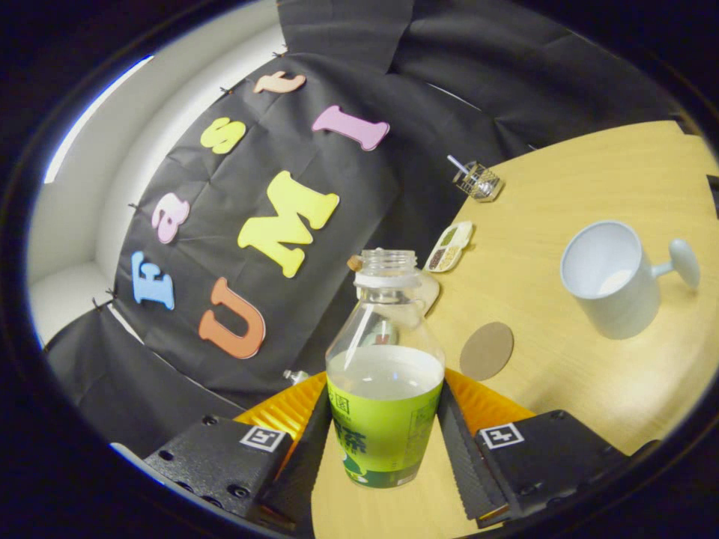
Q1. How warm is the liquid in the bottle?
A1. I can't tell its temperature from a photo.

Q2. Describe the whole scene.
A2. Seen through a wide, round lens, a two-jawed gripper holds an open bottle with a green label. A pale mug, a round brown coaster and a few small items sit on a light wooden table. Behind it, black cloth carries large coloured letters reading "Fast UMI".

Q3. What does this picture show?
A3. A gripper holds a clear bottle with a green label over a wooden table, with colourful letters on a black curtain behind it.

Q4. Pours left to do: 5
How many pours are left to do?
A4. 5 pours

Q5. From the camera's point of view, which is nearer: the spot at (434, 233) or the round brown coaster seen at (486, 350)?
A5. round brown coaster seen at (486, 350)

